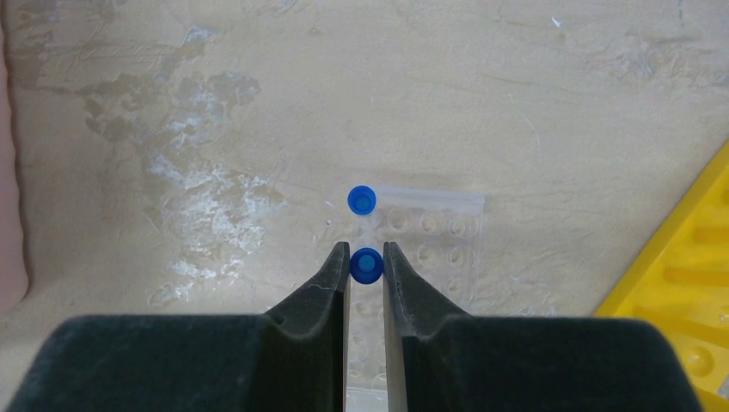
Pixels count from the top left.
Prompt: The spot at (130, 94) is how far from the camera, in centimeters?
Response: 26.6 cm.

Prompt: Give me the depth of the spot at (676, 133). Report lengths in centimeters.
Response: 25.3 cm.

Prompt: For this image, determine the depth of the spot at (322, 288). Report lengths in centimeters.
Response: 9.6 cm.

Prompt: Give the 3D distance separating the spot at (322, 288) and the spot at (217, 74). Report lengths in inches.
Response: 9.0 in.

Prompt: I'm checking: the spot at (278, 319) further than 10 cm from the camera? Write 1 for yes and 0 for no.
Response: 0

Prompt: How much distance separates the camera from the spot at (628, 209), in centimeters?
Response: 24.8 cm.

